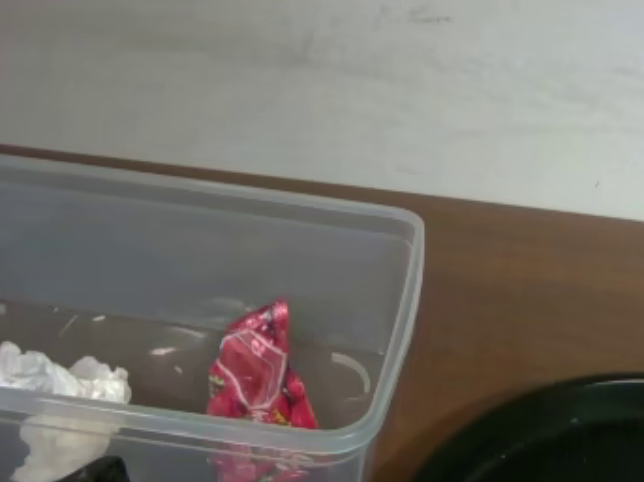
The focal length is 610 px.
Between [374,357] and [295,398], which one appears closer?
[295,398]

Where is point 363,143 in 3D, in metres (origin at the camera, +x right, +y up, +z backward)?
(0.043, 0.097, -0.619)

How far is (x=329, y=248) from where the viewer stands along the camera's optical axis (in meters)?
0.367

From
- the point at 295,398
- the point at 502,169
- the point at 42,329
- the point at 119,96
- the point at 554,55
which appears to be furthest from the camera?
the point at 119,96

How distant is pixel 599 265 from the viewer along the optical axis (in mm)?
503

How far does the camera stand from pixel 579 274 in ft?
1.605

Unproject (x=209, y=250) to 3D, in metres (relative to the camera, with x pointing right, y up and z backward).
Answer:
(-0.066, -0.006, -0.390)

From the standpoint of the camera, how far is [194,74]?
626mm

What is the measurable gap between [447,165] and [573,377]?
28.9cm

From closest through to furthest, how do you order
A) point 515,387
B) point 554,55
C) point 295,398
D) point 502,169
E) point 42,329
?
point 295,398, point 515,387, point 42,329, point 554,55, point 502,169

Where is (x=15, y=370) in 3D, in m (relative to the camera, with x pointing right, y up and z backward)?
(-0.154, -0.067, -0.343)

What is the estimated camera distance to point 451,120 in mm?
585

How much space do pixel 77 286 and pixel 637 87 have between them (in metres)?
0.488

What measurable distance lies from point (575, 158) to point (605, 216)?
0.073 meters

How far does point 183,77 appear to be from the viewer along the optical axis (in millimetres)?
631

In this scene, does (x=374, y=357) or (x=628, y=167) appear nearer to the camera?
(x=374, y=357)

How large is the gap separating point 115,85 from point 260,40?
15.7 cm

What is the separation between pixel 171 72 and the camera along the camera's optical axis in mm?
631

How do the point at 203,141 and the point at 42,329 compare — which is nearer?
the point at 42,329

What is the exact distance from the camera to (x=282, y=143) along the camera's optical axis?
25.17 inches

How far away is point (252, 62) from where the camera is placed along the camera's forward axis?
608 mm

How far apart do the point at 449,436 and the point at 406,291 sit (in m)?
0.103

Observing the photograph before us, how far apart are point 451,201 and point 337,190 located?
11.7 centimetres
